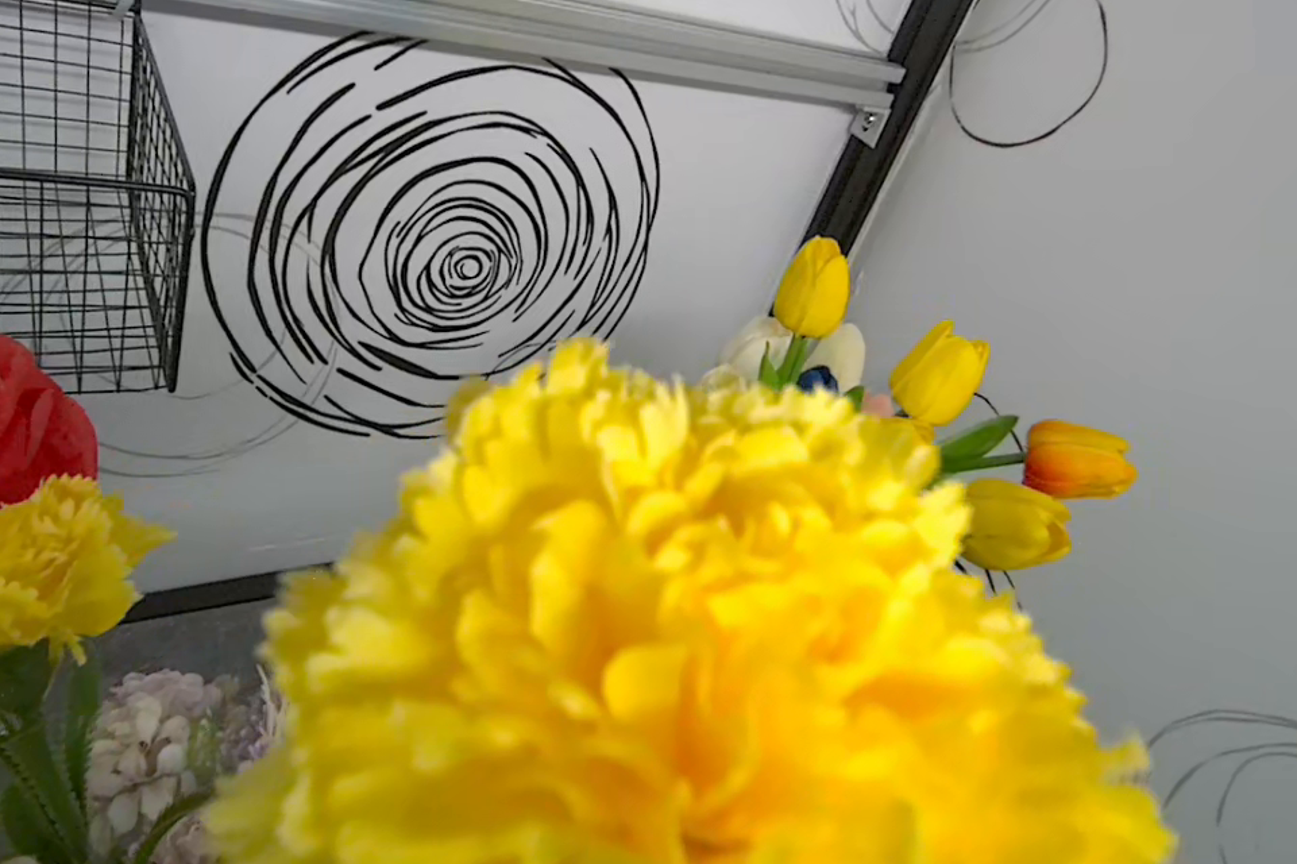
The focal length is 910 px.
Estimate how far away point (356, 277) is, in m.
0.601
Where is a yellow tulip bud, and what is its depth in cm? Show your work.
Position in the image: (813, 296)
Endpoints: (798, 335), (833, 239)
Apparent size = sqrt((833 - 798)**2 + (335 - 239)**2) = 102 px
Real size ~ 4.6 cm
Depth = focal length * real size / apparent size = 910 * 4.6 / 102 = 41.0 cm
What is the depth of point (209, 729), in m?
0.254
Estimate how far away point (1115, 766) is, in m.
0.070
